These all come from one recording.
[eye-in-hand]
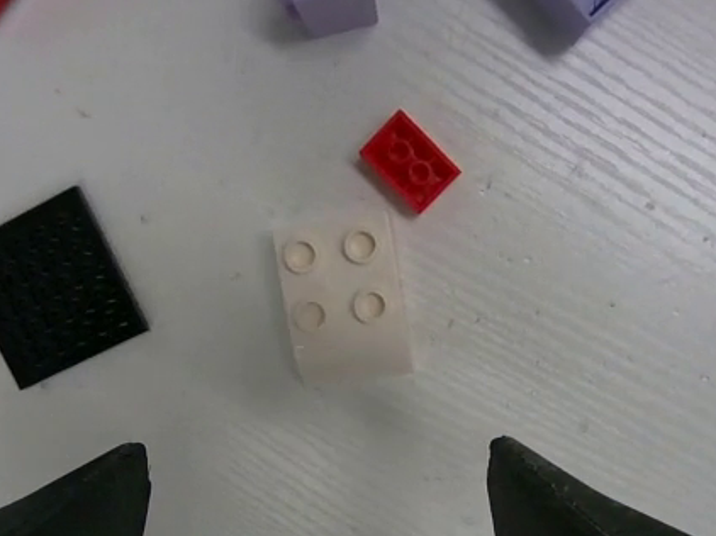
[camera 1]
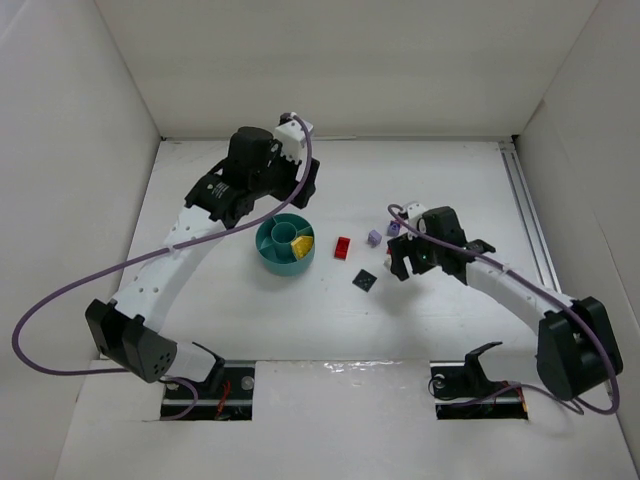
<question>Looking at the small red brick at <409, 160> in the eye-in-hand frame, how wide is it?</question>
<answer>Around 25 millimetres, I'd say.</answer>
